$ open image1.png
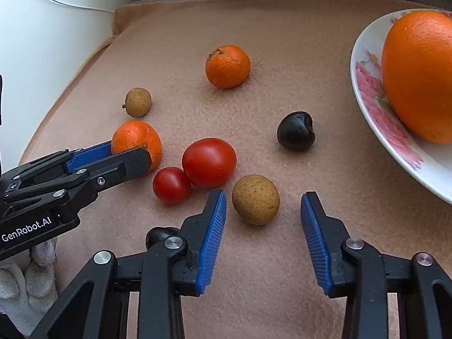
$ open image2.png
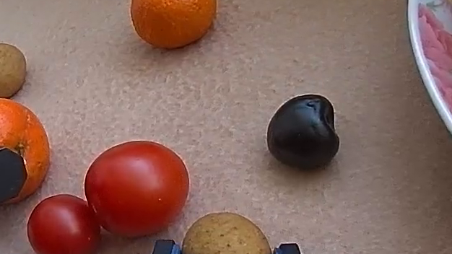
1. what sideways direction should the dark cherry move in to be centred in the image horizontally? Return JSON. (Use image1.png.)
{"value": "left"}
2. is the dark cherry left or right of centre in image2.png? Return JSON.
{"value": "right"}
